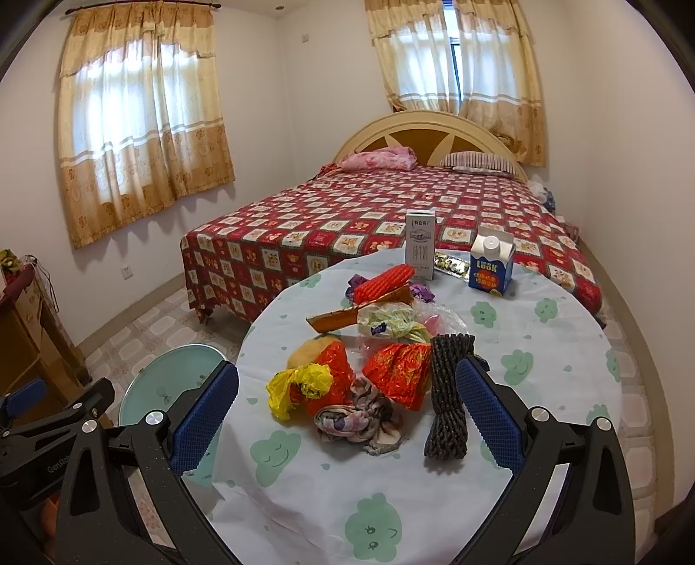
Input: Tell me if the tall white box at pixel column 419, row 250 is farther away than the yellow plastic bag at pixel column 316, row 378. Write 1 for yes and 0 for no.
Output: 1
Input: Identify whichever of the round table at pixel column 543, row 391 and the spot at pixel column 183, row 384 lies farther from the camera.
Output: the spot at pixel column 183, row 384
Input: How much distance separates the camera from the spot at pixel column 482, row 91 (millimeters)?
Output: 1677 millimeters
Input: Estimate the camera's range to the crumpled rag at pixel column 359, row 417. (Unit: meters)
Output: 0.227 meters
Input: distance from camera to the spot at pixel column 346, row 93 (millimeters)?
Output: 2254 millimeters
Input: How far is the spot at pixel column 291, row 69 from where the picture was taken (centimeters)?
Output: 231.1 centimeters
